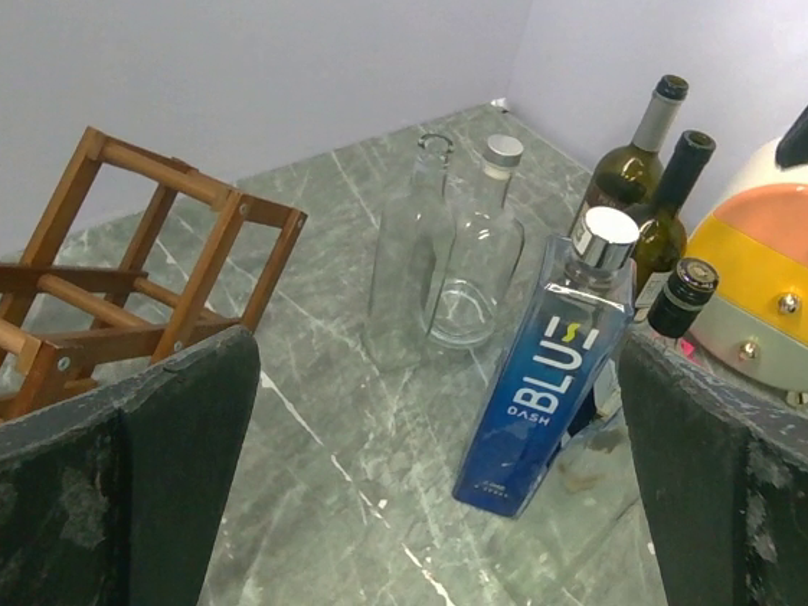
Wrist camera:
### Panning which way, right or left, would carry the blue bottle located at x=578, y=313 out of view before it ever reaches the centre?
(1) left (2) right
(1)

### Swiping the wine bottle located at x=654, y=215 away from the gripper: right or left, from the camera's view?
(1) right (2) left
(1)

### If a depth cutoff kept only the closer of the blue bottle located at x=578, y=313 and the wine bottle located at x=654, y=215, would the blue bottle located at x=578, y=313 be kept?
(1) no (2) yes
(2)

